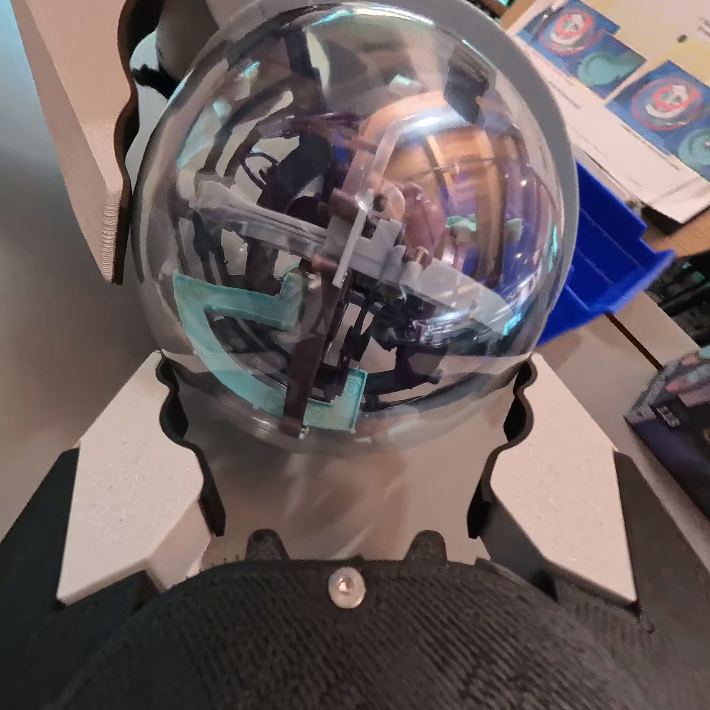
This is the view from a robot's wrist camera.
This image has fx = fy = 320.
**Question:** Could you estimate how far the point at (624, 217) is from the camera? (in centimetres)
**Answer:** 33.0 cm or so.

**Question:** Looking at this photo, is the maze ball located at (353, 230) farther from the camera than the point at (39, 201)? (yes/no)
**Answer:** no

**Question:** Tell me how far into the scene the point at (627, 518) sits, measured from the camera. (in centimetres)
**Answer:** 6.4 cm from the camera.

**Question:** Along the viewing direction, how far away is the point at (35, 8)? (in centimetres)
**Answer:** I'd say 7.6 cm.

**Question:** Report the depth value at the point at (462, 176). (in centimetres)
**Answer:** It's 7.9 cm away.

